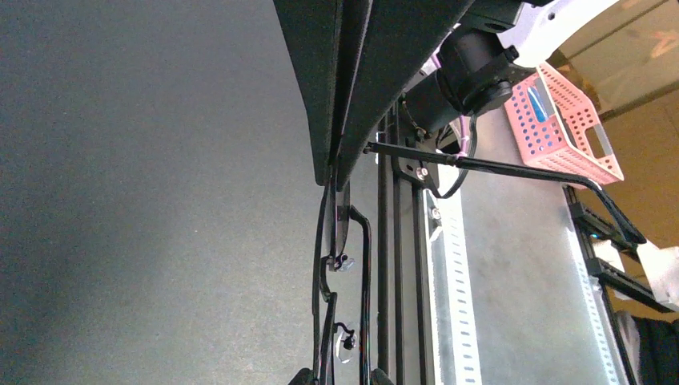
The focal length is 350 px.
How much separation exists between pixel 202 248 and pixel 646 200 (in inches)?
132.76

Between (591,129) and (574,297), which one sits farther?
(591,129)

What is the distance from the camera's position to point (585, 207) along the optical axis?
2.265 feet

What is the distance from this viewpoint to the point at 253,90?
0.310 m

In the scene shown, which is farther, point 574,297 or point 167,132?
point 574,297

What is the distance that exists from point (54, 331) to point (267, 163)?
172mm

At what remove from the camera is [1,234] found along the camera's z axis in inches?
6.82

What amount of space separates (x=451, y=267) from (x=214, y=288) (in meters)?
0.261

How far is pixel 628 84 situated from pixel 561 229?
142.10 inches

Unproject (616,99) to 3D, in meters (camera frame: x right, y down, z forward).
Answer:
(2.638, -0.917, 3.311)

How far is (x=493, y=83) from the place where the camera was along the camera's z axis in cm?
34.2

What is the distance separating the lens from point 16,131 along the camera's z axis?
0.193 m

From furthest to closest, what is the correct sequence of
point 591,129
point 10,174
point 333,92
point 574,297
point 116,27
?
point 591,129
point 574,297
point 116,27
point 10,174
point 333,92

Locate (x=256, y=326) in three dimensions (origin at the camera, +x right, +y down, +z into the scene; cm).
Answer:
(-5.8, 8.9, 23.4)

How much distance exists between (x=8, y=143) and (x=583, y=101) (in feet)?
3.230

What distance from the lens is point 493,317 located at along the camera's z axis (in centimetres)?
40.1

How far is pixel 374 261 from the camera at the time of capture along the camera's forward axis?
1.059 feet

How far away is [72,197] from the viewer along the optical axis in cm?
19.7

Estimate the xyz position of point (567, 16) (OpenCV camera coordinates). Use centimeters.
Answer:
(18.8, -14.9, 28.8)

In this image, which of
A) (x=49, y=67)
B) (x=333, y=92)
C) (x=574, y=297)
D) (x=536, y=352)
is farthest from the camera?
(x=574, y=297)

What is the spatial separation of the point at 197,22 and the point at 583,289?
0.690m

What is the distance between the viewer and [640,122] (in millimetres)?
3082

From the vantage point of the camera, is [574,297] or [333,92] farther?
[574,297]
